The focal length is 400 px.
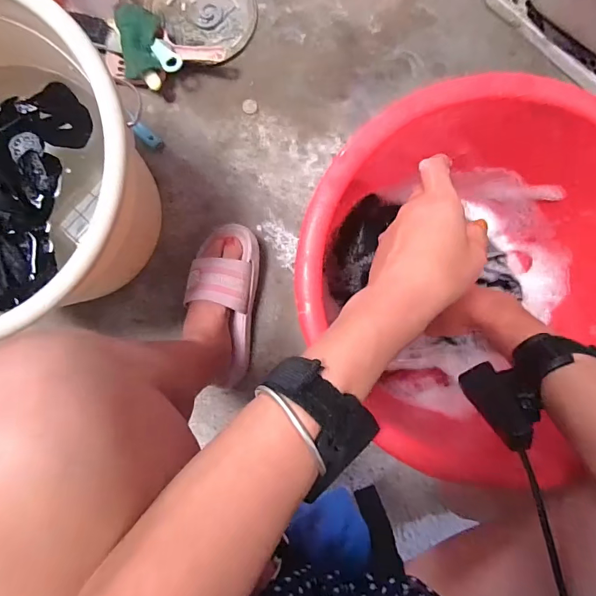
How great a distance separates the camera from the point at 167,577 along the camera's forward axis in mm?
164

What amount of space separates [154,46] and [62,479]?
61.5 cm

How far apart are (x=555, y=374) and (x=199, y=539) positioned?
11.29 inches

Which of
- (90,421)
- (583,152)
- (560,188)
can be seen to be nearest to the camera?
(90,421)

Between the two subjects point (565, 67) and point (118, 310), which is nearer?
point (118, 310)

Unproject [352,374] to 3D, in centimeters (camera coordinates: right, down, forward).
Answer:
(2.8, 4.1, 22.3)

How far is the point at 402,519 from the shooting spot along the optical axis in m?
0.65

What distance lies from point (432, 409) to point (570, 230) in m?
0.25

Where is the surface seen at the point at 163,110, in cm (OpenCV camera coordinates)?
(-21.2, -29.3, 60.0)

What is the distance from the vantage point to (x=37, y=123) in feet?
1.47

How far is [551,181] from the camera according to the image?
0.44m

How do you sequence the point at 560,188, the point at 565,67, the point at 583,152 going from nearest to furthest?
the point at 583,152, the point at 560,188, the point at 565,67

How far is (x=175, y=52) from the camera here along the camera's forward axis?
0.57 metres

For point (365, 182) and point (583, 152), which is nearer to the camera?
point (583, 152)

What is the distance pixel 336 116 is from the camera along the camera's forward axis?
0.64 metres

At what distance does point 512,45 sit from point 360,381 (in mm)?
691

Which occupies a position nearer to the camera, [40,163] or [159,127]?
[40,163]

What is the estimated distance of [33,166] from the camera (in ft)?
1.39

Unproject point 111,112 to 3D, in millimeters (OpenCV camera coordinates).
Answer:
(-161, -159, 326)

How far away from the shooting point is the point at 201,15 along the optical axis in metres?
0.61

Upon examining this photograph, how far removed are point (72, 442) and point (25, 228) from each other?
358mm

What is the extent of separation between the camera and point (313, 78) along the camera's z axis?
630mm

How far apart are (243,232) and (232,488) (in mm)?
430
